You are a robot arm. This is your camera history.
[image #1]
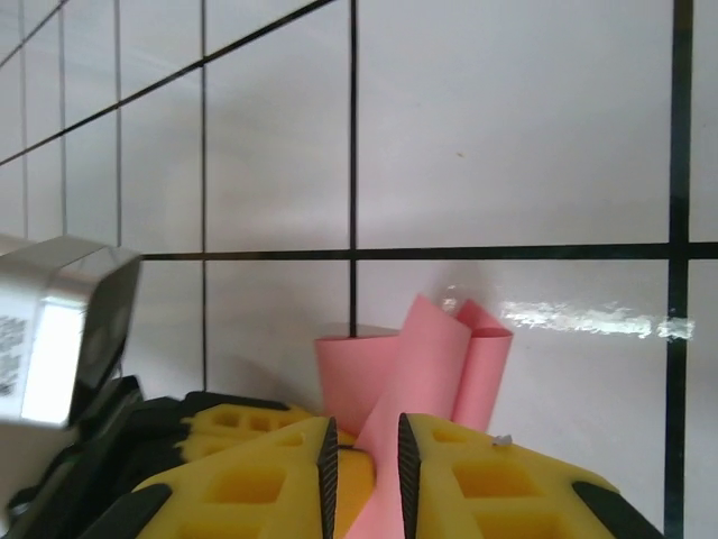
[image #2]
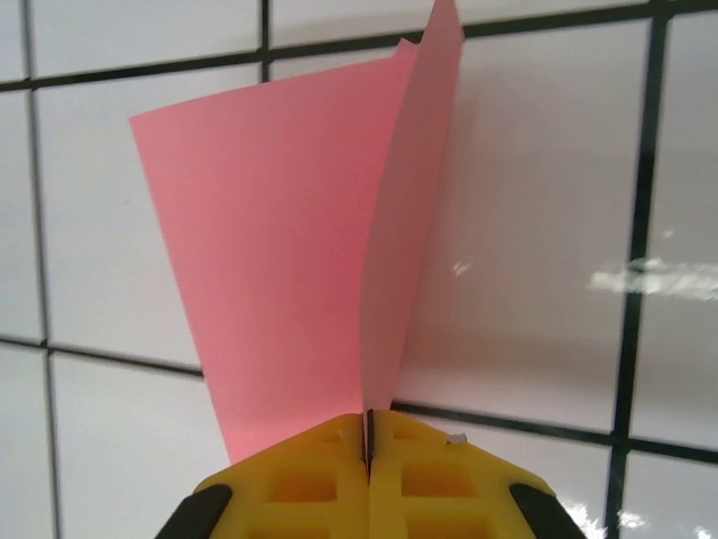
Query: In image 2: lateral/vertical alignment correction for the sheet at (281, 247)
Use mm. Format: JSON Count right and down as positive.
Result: {"right_mm": -24, "down_mm": -22}
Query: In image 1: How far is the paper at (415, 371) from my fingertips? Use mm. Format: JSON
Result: {"value_mm": 55}
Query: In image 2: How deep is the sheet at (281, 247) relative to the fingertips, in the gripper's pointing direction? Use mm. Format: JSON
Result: {"value_mm": 49}
